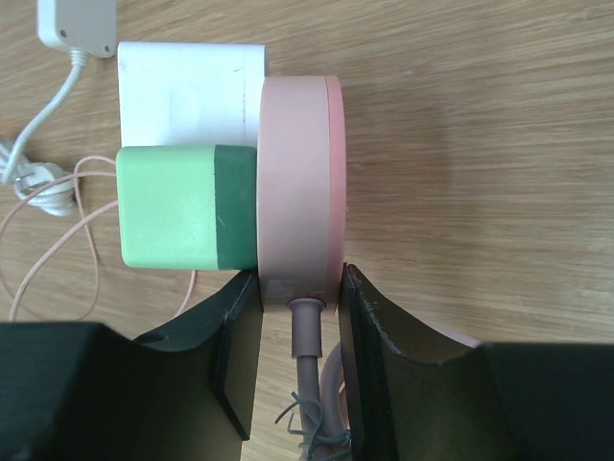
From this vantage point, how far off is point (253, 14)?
0.255 metres.
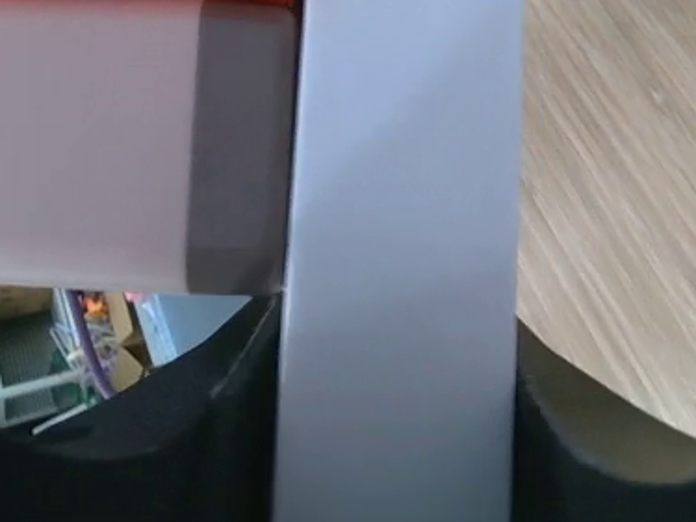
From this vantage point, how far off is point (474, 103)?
0.096 metres.
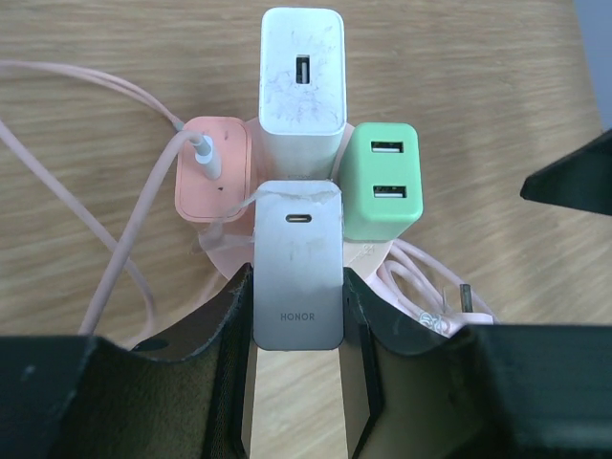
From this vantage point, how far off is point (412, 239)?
0.301 metres.
